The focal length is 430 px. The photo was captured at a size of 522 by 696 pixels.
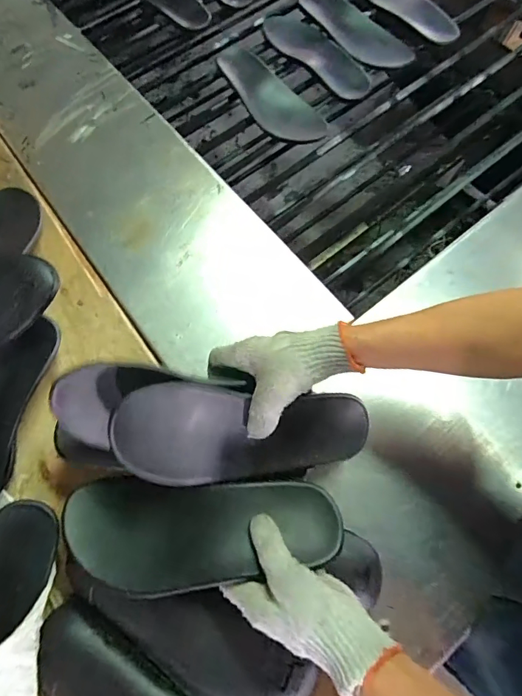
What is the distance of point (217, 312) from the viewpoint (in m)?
0.59

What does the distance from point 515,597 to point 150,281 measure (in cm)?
50.7

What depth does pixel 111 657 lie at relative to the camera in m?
0.48

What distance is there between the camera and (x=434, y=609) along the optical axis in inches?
20.55

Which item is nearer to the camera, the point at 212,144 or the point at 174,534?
the point at 174,534

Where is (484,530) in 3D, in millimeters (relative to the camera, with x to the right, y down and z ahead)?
(224, 177, 528)

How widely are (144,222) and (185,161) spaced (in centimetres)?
13.1

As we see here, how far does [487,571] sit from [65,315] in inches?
22.01

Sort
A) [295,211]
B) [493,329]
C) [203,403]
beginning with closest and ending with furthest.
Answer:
[493,329] < [203,403] < [295,211]

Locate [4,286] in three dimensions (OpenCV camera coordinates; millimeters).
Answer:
(-316, -77, 488)

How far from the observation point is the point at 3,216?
23.11 inches

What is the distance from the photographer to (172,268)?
0.60m

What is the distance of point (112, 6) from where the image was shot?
2.555ft

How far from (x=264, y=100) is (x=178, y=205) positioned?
23.6 centimetres

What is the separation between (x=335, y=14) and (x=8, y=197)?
2.294ft

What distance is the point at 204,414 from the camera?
437mm

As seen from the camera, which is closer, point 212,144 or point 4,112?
point 4,112

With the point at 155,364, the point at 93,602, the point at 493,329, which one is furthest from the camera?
the point at 155,364

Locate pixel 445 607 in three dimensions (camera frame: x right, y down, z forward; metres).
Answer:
(0.177, 0.247, 0.521)

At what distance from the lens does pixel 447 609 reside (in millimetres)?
520

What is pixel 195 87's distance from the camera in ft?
2.90

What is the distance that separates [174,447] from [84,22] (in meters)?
0.96

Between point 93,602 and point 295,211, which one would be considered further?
point 295,211
